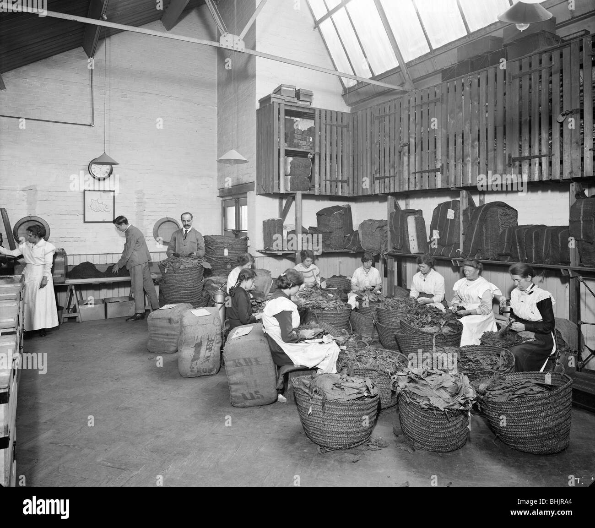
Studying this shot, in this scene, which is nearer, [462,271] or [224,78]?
[462,271]

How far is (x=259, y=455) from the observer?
12.0 feet

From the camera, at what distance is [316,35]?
9.95m

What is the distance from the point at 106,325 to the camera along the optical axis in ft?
28.3

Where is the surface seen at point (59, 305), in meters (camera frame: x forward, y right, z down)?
(9.12, -5.00, 0.87)

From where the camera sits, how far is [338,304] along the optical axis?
22.1ft

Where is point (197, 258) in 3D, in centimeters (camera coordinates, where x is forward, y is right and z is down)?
(853, -197, -11)

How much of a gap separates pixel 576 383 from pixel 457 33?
6.10m

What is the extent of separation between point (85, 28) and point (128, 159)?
8.81 feet

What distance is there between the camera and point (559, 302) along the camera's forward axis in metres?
6.30

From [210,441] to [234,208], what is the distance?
24.1ft

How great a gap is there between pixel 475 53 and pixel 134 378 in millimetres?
7126

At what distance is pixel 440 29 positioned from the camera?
7.88 metres

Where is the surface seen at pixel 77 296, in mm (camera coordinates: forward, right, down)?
(9289, -4718, 686)

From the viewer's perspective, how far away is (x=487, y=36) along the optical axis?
6.85 meters

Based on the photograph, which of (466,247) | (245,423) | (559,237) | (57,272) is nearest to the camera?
(245,423)

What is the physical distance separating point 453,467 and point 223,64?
1026 cm

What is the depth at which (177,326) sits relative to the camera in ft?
22.1

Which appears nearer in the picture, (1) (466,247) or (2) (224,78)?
(1) (466,247)

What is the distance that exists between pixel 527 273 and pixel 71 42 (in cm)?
967

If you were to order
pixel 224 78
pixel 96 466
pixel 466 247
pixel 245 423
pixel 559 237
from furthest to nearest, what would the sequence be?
pixel 224 78
pixel 466 247
pixel 559 237
pixel 245 423
pixel 96 466

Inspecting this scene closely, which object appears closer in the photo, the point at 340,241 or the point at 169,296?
the point at 169,296

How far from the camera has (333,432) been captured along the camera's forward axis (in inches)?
142
